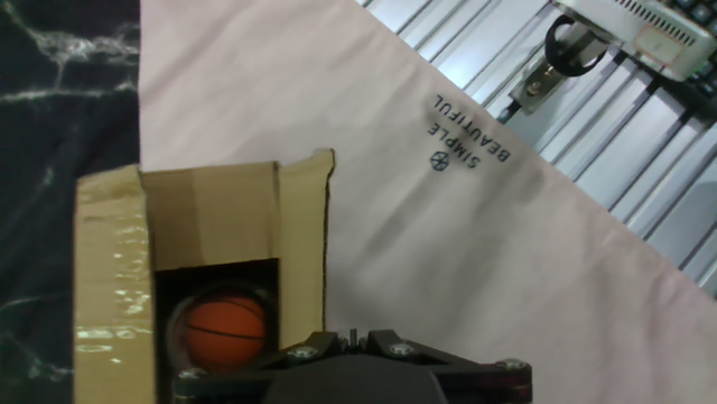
Prompt: Is the spot at (499,107) located more distant from the camera compared to the orange ball at (224,329)? Format: JSON
Response: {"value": true}

Prompt: Compute the norm of the vector from the orange ball at (224,329) to the spot at (16,21). Give it in mm. Format: JSON
Response: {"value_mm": 332}

Prompt: Estimate depth: the spot at (596,189). Give it in mm. Format: JSON
Response: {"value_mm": 449}

